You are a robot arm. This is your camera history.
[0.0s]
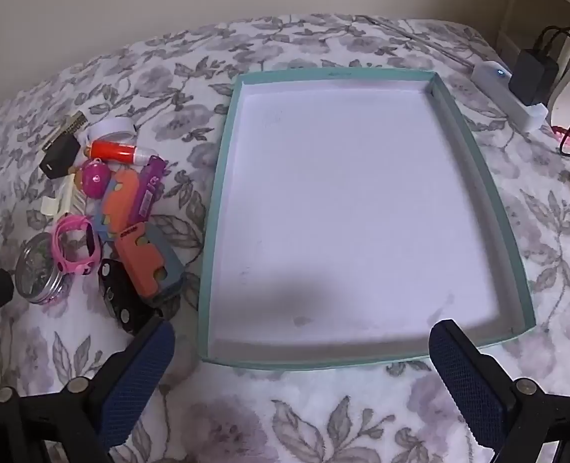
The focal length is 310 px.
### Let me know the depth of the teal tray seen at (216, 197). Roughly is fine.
9 in

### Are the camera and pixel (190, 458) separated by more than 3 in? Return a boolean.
True

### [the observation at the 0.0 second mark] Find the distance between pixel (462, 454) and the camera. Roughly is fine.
6 in

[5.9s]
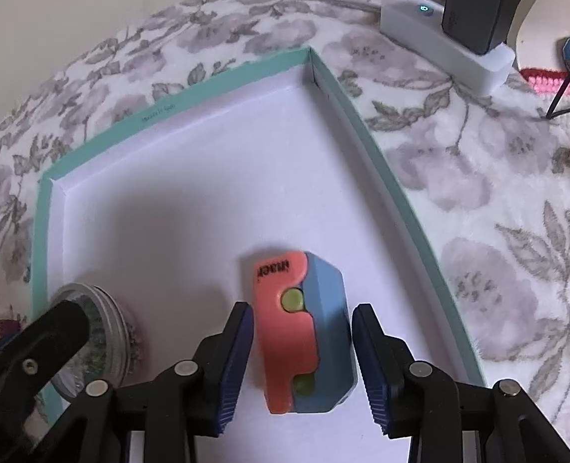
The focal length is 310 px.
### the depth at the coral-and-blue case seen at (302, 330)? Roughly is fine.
4 in

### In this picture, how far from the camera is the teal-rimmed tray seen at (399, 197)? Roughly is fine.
5 in

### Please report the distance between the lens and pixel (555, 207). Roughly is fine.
6 in

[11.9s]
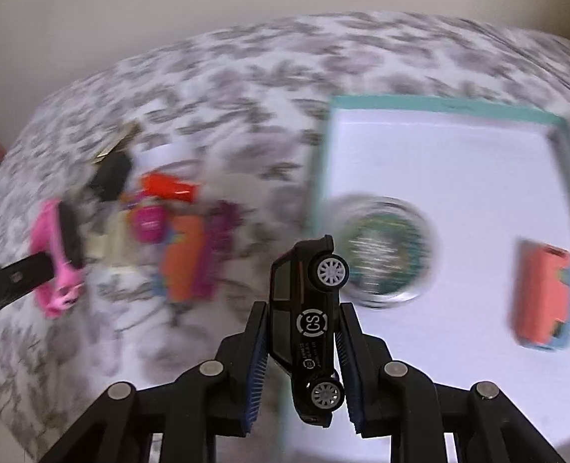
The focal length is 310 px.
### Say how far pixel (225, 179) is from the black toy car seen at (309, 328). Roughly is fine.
8 in

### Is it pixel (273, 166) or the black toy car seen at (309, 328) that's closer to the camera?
The black toy car seen at (309, 328)

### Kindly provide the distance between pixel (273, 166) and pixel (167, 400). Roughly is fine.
9 in

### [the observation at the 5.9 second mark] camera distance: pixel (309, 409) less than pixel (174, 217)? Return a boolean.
True

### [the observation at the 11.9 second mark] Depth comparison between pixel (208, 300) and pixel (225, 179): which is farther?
Pixel (225, 179)

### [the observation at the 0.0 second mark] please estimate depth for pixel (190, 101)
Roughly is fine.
14 in

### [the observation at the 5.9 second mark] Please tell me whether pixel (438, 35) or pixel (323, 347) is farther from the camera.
Pixel (438, 35)

